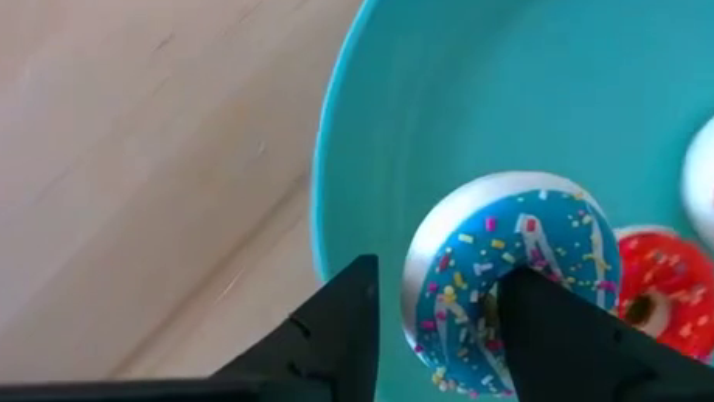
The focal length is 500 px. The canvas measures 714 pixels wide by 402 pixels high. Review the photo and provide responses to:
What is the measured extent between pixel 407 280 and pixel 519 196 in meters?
0.03

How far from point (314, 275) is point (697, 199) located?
0.12 metres

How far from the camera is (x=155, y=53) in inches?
6.12

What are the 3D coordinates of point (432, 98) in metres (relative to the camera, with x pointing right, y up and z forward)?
(0.023, 0.031, 0.149)

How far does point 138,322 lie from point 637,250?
0.15 metres

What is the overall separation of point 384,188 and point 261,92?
49 mm

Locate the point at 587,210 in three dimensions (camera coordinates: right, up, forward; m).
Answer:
(0.048, -0.002, 0.101)

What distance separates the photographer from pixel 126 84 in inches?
6.14

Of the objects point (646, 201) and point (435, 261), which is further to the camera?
point (646, 201)

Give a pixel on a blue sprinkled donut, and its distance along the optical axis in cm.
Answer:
(520,225), 9.9 cm

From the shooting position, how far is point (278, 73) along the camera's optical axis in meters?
0.16

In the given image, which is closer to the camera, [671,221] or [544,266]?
[544,266]

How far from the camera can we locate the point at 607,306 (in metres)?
0.11

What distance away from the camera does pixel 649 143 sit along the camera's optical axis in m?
0.16

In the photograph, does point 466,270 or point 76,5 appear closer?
point 466,270

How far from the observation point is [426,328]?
0.10 m

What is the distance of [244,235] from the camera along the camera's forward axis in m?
0.16

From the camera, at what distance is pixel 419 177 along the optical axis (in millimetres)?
151
